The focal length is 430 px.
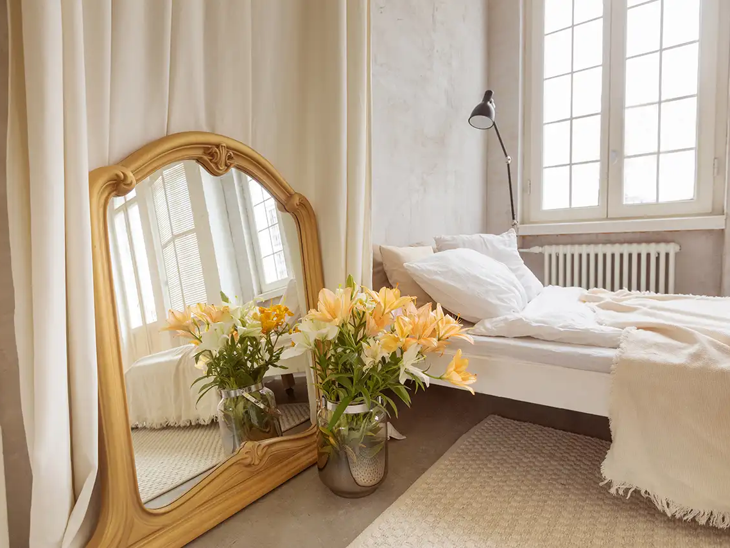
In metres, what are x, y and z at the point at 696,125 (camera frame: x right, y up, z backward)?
(2.03, 0.91, -2.71)

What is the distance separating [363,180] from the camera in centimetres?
160

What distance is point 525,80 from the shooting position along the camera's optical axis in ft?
10.7

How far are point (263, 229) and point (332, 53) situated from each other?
2.18ft

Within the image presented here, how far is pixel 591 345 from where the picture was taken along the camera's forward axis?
4.38 feet

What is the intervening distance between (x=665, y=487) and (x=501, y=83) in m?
2.87

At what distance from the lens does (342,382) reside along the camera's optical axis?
1165mm

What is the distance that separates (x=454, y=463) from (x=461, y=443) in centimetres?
14

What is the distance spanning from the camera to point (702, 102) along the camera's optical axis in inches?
106

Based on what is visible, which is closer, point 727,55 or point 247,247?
point 247,247

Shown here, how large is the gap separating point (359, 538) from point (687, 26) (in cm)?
342

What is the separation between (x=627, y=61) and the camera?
2908mm

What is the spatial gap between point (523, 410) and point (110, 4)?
6.47 feet

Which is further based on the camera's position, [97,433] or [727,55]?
[727,55]

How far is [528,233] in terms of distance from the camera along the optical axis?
10.4 ft

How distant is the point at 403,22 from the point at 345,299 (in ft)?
5.73

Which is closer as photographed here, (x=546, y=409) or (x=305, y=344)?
(x=305, y=344)

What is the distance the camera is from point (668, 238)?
9.14 ft

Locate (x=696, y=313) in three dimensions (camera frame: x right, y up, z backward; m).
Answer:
(1.23, -0.15, -1.64)

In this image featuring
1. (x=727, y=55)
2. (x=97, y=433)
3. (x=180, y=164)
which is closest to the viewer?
(x=97, y=433)

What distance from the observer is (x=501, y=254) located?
2.15 meters

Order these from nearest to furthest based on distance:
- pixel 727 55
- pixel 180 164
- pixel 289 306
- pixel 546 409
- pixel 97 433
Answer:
1. pixel 97 433
2. pixel 180 164
3. pixel 289 306
4. pixel 546 409
5. pixel 727 55

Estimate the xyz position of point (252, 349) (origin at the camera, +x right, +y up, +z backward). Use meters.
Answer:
(-0.32, -0.21, -1.22)
